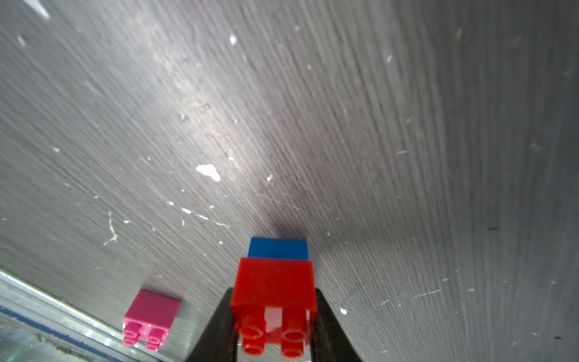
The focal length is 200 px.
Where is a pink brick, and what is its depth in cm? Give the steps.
Pixel: (153, 309)
Edge pixels: (126, 311), (170, 329)
Apparent size = √((170 − 126)² + (329 − 311)²) = 48 px
Real size ≈ 3.2 cm
Depth = focal length × real size / apparent size = 200 × 3.2 / 48 = 13.3 cm
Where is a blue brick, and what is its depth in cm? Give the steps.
Pixel: (277, 249)
Edge pixels: (249, 247), (307, 250)
Apparent size = √((307 − 249)² + (250 − 247)²) = 58 px
Real size ≈ 3.0 cm
Depth = focal length × real size / apparent size = 200 × 3.0 / 58 = 10.3 cm
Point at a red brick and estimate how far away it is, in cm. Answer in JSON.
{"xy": [274, 292], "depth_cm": 7.9}
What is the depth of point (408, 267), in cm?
11.4
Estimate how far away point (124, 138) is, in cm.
8.2
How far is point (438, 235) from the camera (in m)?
0.099
